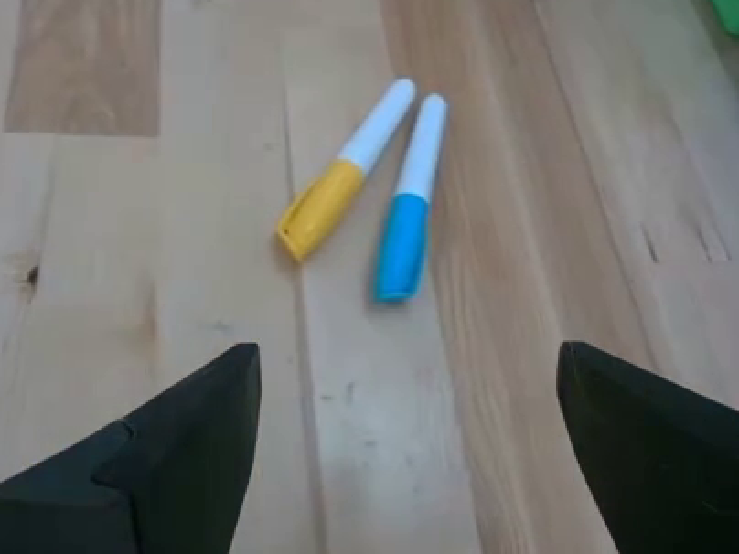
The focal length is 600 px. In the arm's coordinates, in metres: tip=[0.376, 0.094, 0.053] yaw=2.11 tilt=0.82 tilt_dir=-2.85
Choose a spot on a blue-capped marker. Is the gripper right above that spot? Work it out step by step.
Blue-capped marker: at (406, 236)
Spot straight below the gripper: (329, 425)
Gap right in the picture ≈ 0.022 m
Gap up in the picture ≈ 0.059 m
Picture right, in the arm's axes = (cos(yaw), sin(yaw)) = (cos(2.11), sin(2.11)) = (-0.513, 0.858)
Picture up, in the arm's axes = (-sin(yaw), cos(yaw)) = (-0.858, -0.513)
Move = gap right · picture right + gap up · picture up = 0.022 · (-0.513, 0.858) + 0.059 · (-0.858, -0.513) = (-0.062, -0.011) m
Goal = tip + move = (0.376, 0.094) + (-0.062, -0.011) = (0.314, 0.083) m
Length of the move = √((-0.062)² + (-0.011)²) = 0.063 m
Lined up (within 0.02 m)? 0.063 ≥ 0.02, so no
